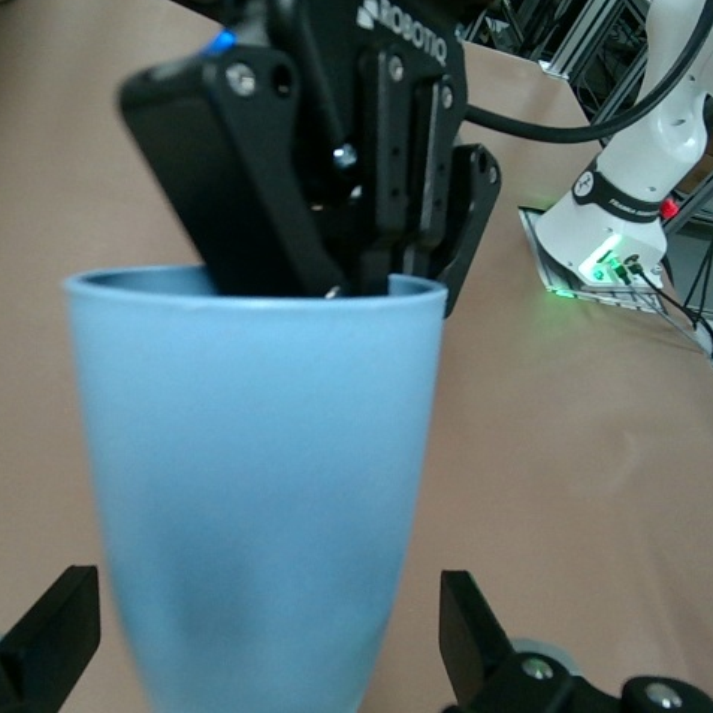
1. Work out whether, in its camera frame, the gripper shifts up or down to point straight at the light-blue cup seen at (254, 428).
up
